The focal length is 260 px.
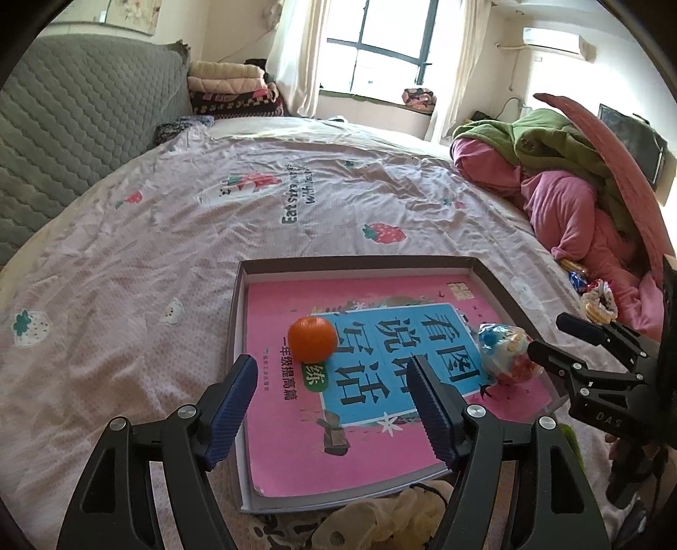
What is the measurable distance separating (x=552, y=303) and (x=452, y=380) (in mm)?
296

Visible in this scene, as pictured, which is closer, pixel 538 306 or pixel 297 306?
pixel 297 306

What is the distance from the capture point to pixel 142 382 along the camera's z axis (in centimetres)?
15.7

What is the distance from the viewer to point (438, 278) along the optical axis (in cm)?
31.8

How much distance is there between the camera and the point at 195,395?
17.1 centimetres

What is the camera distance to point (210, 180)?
0.437m

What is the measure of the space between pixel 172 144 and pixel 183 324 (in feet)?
2.209

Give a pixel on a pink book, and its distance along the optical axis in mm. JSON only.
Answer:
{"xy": [368, 427], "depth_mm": 173}

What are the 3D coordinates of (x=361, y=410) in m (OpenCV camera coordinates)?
(0.021, 0.091, 0.184)

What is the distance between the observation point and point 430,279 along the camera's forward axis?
314mm

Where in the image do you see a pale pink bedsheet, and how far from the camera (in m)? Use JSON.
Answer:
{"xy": [169, 236], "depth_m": 0.299}

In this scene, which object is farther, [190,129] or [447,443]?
[190,129]

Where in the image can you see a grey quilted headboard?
[80, 118]

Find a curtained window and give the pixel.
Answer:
(389,42)

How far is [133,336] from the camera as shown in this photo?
186 mm

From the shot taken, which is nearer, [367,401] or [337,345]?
[367,401]

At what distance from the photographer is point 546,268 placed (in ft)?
1.235

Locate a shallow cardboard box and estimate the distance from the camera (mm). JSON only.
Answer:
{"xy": [489, 279], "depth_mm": 299}

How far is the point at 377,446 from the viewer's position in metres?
0.162

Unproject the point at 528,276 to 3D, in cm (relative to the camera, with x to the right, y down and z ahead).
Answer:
(35.4, -2.6, 38.1)

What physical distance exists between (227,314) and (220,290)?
0.107 ft

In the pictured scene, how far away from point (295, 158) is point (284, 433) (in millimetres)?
610

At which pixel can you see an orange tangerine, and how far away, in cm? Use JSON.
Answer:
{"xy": [312, 338], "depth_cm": 19.7}
